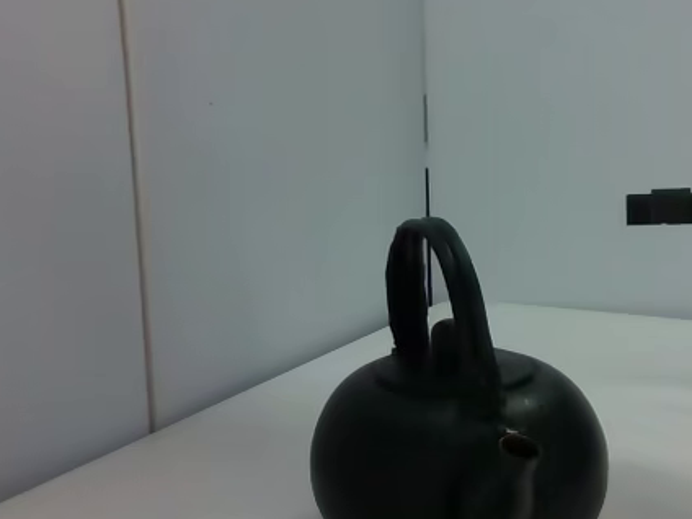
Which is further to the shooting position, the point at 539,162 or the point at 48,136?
the point at 539,162

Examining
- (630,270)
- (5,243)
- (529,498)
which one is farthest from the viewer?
(630,270)

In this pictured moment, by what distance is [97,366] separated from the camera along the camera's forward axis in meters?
0.606

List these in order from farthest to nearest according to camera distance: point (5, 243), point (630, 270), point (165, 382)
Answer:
point (630, 270), point (165, 382), point (5, 243)

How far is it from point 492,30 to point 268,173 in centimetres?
29.5

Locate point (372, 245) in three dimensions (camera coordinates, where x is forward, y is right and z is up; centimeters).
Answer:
(88.0, 2.4, 1.2)

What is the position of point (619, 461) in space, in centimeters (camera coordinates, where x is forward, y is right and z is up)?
(56.4, 15.4, -11.4)

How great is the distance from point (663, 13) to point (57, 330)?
0.559 meters

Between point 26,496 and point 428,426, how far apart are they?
0.862 ft

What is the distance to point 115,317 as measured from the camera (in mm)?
616

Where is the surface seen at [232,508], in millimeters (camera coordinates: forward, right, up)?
(529, -60, -131)

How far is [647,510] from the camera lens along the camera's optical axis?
19.66 inches

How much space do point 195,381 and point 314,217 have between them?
179mm

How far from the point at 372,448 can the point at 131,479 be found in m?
0.209

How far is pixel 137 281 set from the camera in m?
0.631

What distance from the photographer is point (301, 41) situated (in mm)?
764

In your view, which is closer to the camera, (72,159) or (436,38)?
(72,159)

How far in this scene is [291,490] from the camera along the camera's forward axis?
1.795ft

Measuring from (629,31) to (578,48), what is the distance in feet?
0.149

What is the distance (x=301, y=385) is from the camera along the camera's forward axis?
0.735m

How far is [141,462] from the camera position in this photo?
1.971 ft

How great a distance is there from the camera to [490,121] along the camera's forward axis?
36.44 inches
